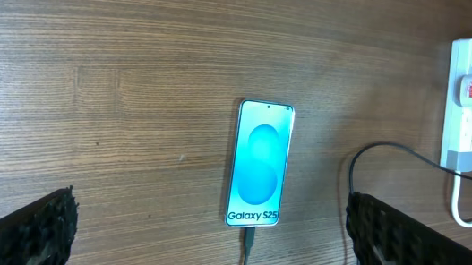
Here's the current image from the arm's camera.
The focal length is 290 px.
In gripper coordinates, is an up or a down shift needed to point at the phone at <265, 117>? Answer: down
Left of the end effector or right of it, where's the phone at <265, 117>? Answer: right
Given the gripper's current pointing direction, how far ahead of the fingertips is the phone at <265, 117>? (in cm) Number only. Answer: 22.3
